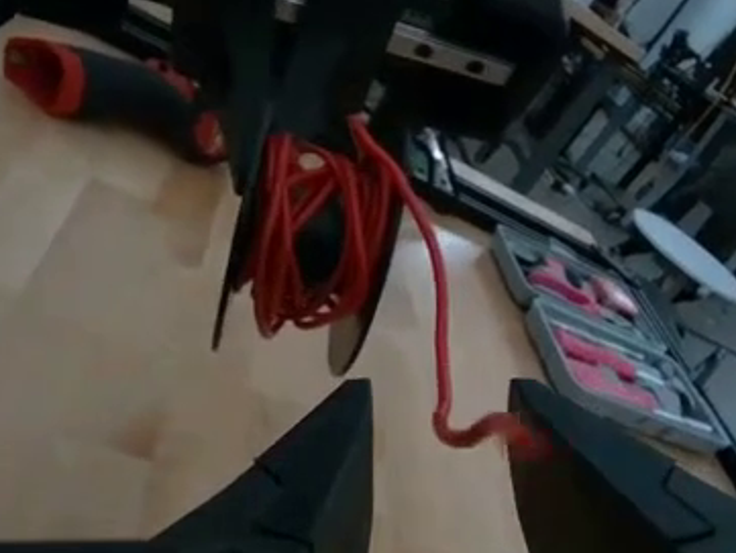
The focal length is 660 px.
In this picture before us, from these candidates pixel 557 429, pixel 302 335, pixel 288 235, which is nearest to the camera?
pixel 557 429

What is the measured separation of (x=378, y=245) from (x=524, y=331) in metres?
0.486

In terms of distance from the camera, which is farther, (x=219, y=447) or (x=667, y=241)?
(x=667, y=241)

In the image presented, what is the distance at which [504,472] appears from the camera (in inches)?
17.10

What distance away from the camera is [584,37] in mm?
2634

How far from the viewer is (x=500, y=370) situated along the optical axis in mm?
535

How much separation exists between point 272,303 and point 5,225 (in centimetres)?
28.4

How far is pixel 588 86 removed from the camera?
107.07 inches

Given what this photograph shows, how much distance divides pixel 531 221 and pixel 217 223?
1.488 feet

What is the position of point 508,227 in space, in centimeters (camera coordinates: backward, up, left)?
(-72.6, 5.3, -15.5)

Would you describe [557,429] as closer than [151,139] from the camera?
Yes

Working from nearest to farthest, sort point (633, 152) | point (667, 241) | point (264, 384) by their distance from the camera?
point (264, 384) < point (667, 241) < point (633, 152)

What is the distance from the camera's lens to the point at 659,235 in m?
1.921

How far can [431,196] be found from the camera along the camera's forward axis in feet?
2.376

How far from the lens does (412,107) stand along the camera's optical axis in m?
0.260

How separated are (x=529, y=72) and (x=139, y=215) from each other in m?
0.293

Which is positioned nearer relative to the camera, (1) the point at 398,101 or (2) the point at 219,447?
(1) the point at 398,101

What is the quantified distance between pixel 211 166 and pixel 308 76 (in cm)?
35.8

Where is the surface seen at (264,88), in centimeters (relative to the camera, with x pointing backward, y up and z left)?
(-19.2, 5.4, 3.0)

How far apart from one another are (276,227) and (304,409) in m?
0.255

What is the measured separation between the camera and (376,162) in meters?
0.155

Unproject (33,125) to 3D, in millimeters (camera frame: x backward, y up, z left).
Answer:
(-456, 103, 228)

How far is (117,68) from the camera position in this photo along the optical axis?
0.488 metres
